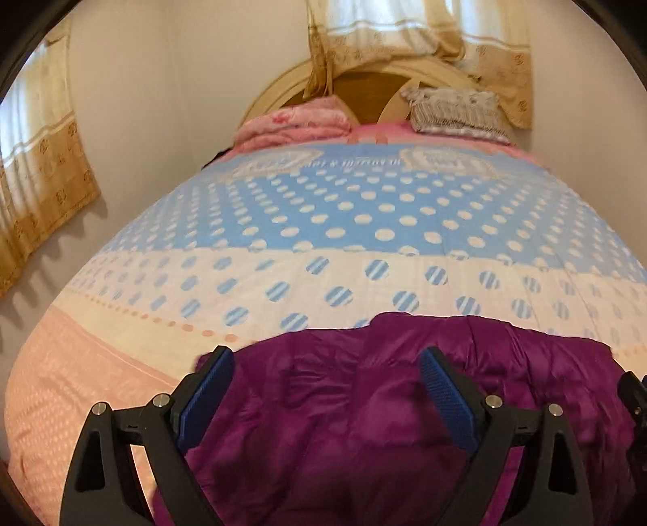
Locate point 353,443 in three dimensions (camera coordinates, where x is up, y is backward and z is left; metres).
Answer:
(-0.101, -0.127, -0.017)

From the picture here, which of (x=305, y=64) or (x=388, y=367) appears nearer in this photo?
(x=388, y=367)

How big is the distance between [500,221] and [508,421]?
0.421m

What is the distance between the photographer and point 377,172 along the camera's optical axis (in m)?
0.549

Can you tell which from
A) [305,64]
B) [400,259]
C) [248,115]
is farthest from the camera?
[248,115]

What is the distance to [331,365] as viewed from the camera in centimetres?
17.5

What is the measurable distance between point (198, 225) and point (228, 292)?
258mm

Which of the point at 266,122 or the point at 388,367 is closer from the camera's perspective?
the point at 388,367

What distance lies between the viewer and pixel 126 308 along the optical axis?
292mm

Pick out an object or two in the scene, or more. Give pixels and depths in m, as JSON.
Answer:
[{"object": "folded pink blanket", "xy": [292, 121], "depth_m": 0.978}, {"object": "padded jacket", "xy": [363, 404], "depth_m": 0.145}, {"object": "wooden headboard", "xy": [371, 89], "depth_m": 1.118}, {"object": "quilt", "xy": [324, 227], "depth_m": 0.380}, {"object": "grey checked pillow", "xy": [455, 111], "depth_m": 0.920}]

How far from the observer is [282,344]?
0.191 metres

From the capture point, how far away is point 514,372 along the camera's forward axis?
145 millimetres

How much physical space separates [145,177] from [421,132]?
1.770 m

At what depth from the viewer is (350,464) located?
0.383 feet

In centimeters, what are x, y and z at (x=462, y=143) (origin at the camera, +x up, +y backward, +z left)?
(57.5, -83.5, -58.6)

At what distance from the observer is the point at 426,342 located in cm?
17.4

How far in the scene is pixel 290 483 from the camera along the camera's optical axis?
11.0 cm

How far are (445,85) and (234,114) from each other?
139.6 centimetres
